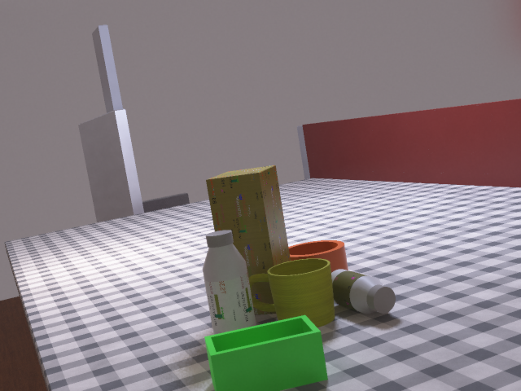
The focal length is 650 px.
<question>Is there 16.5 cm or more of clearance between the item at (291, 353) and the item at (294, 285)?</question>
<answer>No</answer>
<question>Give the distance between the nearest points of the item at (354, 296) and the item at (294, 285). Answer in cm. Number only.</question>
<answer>0.7</answer>
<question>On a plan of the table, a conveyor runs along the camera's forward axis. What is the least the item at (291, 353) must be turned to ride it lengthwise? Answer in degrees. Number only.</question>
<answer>80</answer>
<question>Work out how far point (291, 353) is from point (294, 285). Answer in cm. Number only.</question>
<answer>14.8</answer>
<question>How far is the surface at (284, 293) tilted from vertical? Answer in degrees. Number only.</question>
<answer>3</answer>
